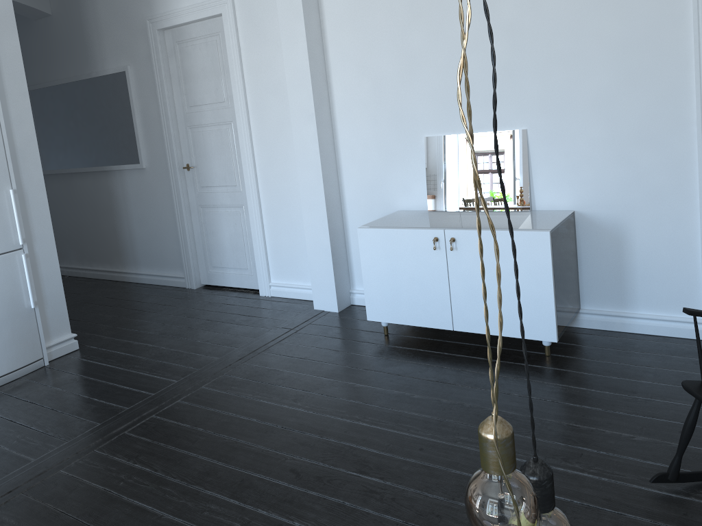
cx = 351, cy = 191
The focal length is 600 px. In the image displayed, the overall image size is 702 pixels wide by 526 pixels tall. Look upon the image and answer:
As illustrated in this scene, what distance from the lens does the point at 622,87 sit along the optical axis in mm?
3362

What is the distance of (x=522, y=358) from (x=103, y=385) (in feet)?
8.11

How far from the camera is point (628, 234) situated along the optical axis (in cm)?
348

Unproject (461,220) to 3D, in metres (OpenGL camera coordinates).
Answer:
(1.33, -0.36, -7.30)

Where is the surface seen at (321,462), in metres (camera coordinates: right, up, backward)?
(-0.12, -1.16, -2.58)

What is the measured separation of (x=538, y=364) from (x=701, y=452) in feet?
3.23

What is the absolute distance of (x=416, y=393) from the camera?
3.10m

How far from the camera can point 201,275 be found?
561 cm

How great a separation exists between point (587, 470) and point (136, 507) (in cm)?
178

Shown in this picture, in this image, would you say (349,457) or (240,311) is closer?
(349,457)

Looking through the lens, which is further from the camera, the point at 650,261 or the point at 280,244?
the point at 280,244

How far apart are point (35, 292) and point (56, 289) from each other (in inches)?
8.0

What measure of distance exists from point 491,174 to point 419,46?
0.97 meters

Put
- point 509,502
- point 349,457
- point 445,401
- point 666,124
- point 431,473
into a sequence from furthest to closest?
point 666,124 > point 445,401 > point 349,457 > point 431,473 > point 509,502

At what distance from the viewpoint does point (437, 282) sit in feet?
11.7

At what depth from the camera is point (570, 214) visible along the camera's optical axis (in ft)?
18.1

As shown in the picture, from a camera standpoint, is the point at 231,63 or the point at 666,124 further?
the point at 231,63

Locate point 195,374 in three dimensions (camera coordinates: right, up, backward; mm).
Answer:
(-935, -1108, -3634)

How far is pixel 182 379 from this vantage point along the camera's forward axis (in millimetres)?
3595

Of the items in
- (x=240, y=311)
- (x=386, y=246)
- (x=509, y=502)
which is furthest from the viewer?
(x=240, y=311)

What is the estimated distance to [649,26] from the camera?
3241mm

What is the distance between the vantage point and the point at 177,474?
2.60m

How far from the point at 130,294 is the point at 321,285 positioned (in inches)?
84.8
